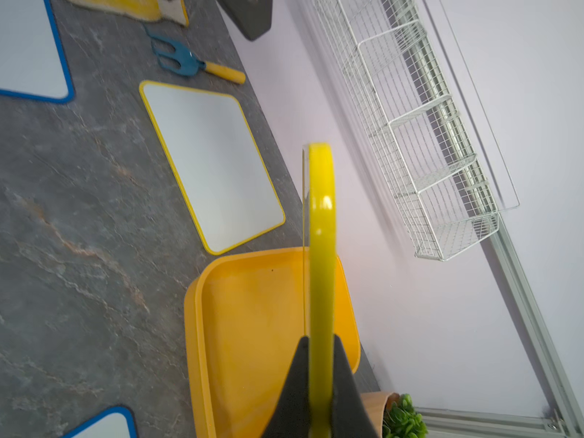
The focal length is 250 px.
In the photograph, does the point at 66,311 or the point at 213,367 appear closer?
the point at 66,311

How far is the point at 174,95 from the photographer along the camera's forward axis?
0.471 meters

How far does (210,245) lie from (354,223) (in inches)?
13.09

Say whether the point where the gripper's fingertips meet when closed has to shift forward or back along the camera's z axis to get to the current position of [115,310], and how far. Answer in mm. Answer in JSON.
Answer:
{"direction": "forward", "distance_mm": 230}

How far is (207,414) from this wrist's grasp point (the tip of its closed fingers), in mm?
277

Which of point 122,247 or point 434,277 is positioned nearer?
point 122,247

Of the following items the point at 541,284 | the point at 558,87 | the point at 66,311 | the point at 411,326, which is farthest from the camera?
the point at 411,326

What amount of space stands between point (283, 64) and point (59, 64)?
40.7 cm

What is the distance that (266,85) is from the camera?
636mm

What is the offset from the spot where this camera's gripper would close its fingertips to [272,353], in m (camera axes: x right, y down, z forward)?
(-0.043, 0.180, 0.362)

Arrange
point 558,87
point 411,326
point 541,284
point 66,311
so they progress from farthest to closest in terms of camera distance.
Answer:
point 411,326 → point 541,284 → point 558,87 → point 66,311

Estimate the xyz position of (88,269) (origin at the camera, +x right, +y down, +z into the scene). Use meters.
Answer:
(-0.240, 0.055, 0.319)

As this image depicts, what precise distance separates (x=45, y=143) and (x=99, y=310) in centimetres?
19.8

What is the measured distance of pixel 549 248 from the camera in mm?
395

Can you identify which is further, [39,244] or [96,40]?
[96,40]

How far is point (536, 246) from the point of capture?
40.5 centimetres

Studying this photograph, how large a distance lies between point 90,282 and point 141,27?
1.391ft

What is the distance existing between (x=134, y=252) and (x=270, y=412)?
1.048ft

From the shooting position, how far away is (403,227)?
1.750ft

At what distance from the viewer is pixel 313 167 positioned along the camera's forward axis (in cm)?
6.1

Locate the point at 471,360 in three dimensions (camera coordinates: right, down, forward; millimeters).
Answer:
(401, 293, 518)

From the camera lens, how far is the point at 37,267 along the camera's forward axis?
0.290 meters

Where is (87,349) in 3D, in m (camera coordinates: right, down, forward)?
(-0.225, 0.134, 0.298)

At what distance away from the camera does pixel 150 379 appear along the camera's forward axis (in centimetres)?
33.0

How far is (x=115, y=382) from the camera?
0.307 m

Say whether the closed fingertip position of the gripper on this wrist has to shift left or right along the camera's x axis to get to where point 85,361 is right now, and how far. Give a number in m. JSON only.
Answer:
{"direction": "left", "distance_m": 0.233}

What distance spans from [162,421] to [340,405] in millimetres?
363
